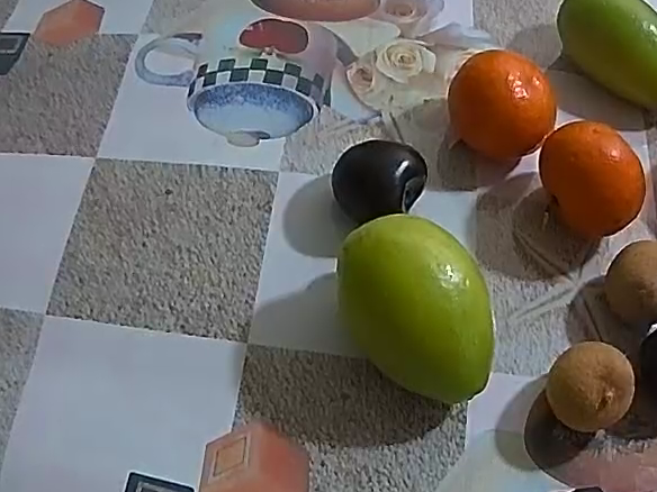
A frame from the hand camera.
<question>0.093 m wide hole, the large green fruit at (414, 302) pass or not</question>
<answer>Yes</answer>
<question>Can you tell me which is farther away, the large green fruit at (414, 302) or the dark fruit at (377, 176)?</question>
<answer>The dark fruit</answer>
